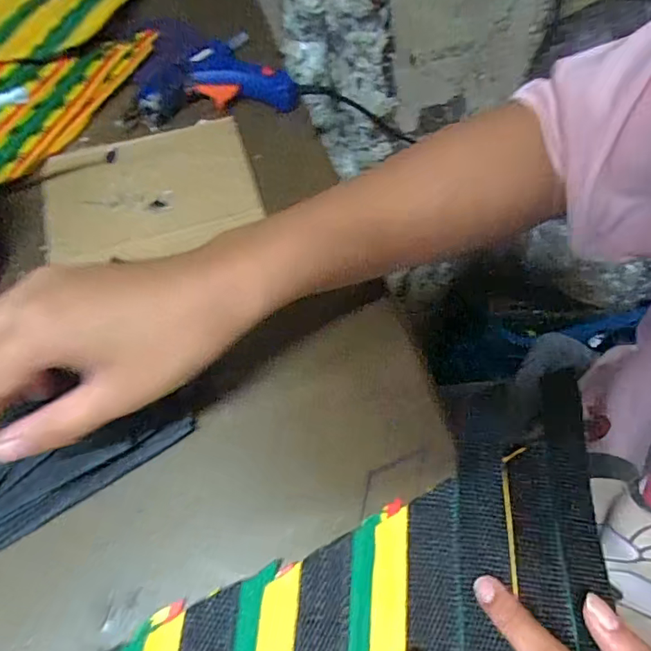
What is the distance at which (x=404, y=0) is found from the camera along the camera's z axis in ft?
1.15

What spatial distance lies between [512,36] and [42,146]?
1.296 feet

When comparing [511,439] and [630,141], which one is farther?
[511,439]

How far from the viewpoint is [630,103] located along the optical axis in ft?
0.72

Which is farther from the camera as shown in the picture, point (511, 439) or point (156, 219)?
point (156, 219)

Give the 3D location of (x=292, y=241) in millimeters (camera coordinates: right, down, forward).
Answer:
(-15, -38, 219)

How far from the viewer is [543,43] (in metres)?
0.42

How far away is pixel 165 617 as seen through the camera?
0.23 m

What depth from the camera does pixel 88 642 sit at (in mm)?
228

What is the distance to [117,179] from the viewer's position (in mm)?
379

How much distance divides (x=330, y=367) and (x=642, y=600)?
0.21 meters

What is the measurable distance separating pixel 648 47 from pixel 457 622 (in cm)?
27.5

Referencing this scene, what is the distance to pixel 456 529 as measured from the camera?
0.811ft

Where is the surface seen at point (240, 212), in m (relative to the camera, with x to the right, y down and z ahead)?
(-0.062, -0.083, 0.358)

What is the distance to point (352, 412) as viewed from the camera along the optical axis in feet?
0.93

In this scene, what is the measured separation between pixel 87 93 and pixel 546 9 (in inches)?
15.33

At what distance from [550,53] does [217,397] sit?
1.339 ft

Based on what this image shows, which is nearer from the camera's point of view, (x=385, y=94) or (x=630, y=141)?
(x=630, y=141)

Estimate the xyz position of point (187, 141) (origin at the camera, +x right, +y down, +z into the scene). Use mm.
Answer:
(-112, -150, 398)

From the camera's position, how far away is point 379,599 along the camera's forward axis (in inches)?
9.20

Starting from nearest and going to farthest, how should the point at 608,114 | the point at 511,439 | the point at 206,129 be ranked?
the point at 608,114 → the point at 511,439 → the point at 206,129

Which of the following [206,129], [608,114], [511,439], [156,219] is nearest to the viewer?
[608,114]

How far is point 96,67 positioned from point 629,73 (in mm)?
424
